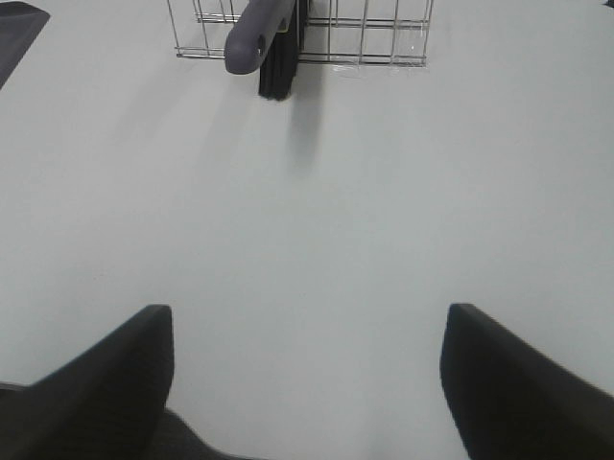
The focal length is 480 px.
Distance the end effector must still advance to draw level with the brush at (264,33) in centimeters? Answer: Approximately 29.9 centimetres.
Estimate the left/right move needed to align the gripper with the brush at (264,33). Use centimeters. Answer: 2.7 centimetres to the left.
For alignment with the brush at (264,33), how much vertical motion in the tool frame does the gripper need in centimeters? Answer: A correction of 7.0 centimetres up.
